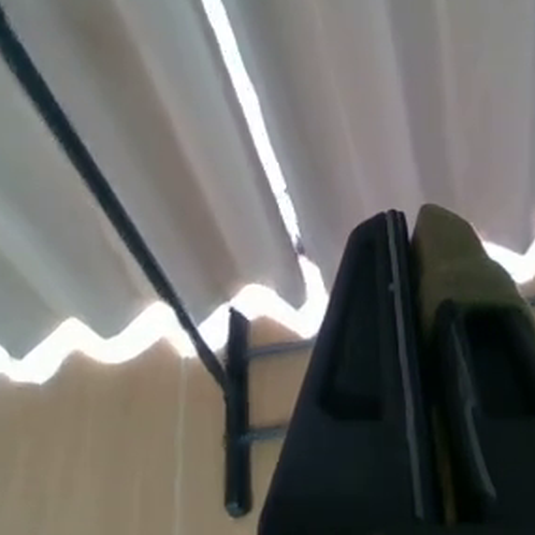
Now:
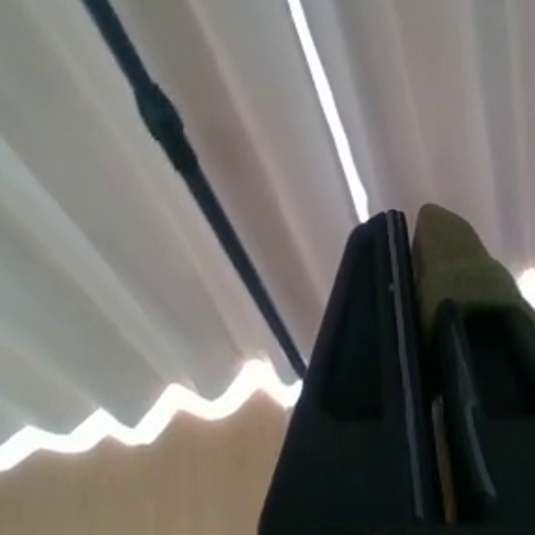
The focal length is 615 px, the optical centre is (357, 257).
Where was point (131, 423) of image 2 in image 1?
[22, 361]
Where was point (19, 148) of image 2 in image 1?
out of view
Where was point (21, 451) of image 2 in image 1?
out of view
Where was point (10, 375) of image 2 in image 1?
out of view
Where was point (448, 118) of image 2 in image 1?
[356, 36]
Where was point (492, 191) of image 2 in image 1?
[411, 132]
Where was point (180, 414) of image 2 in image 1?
[76, 356]
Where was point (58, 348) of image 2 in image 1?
out of view
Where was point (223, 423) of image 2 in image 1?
[119, 369]
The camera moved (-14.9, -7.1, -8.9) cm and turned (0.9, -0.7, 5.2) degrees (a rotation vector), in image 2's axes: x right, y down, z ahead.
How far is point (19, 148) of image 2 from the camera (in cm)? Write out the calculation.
Match in image 1: out of view, so can't triangulate
Depth ≈ 74.5 cm
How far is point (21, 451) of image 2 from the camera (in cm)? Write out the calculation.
Match in image 1: out of view, so can't triangulate
Depth ≈ 135.7 cm
